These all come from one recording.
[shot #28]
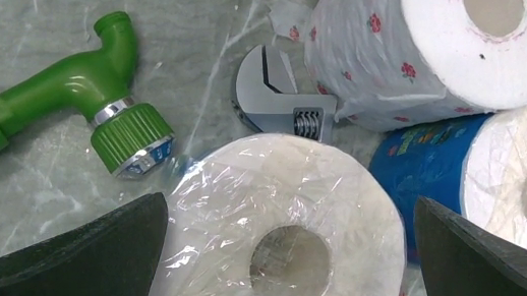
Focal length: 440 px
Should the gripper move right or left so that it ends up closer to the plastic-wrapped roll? right
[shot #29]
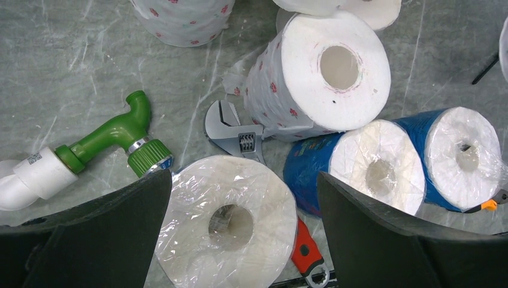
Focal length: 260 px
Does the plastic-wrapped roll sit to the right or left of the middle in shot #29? right
